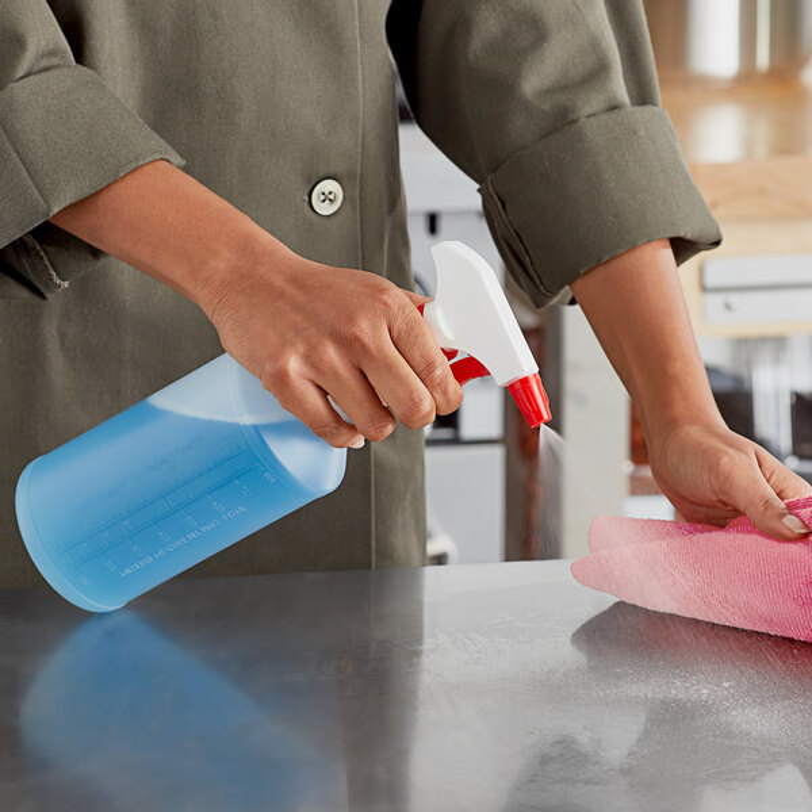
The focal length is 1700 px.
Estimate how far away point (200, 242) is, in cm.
86.9
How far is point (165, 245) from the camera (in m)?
0.88
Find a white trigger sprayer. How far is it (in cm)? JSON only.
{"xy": [482, 329], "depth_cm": 83.1}
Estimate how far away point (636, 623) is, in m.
0.89
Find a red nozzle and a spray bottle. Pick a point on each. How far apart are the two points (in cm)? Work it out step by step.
Red nozzle: at (531, 399), depth ~ 83.8 cm
Spray bottle: at (228, 458), depth ~ 85.1 cm
Gap across the image ~ 15.3 cm
Depth gap = 85.1 - 83.8 = 1.3 cm
Distance = sqrt(gap across the image**2 + depth gap**2) = sqrt(15.3**2 + 1.3**2) = 15.4 cm
